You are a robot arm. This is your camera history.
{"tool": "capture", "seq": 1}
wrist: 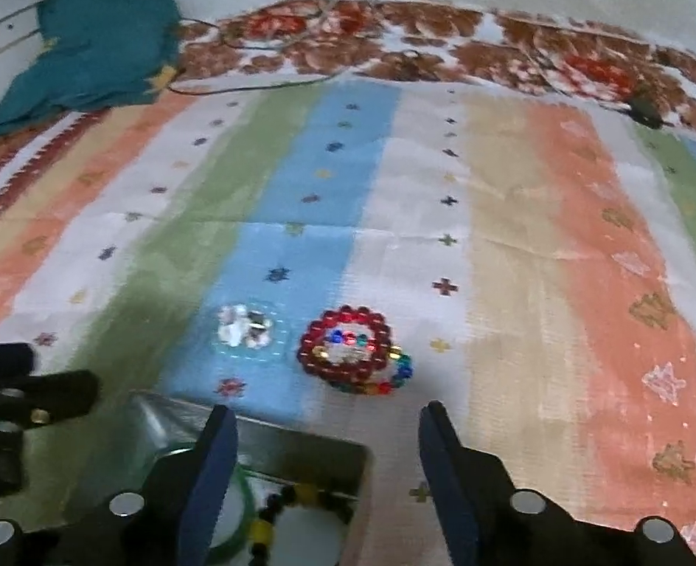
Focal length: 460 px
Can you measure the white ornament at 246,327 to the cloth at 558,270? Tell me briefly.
267 millimeters or so.
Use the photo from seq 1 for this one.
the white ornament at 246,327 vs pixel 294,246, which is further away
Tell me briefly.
Pixel 294,246, by depth.
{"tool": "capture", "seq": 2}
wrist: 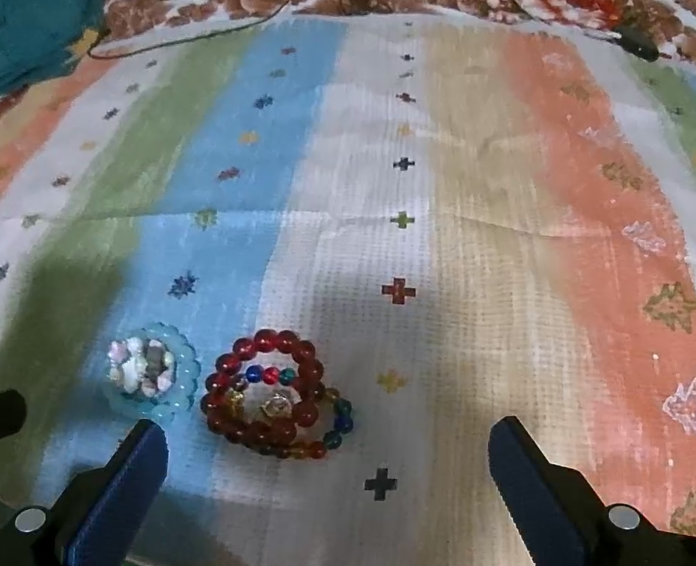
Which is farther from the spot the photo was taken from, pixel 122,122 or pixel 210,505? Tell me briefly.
It's pixel 122,122.
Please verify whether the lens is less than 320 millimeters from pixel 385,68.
no
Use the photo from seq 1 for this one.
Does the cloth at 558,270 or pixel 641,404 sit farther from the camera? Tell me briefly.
The cloth at 558,270, I'd say.
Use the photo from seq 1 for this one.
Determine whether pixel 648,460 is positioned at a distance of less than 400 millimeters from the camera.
yes
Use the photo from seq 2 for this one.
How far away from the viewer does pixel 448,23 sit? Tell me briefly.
534 millimeters or so.
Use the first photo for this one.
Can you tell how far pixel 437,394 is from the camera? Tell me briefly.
That's 292 millimeters.
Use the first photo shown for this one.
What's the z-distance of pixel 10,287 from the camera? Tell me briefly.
The depth is 387 millimeters.
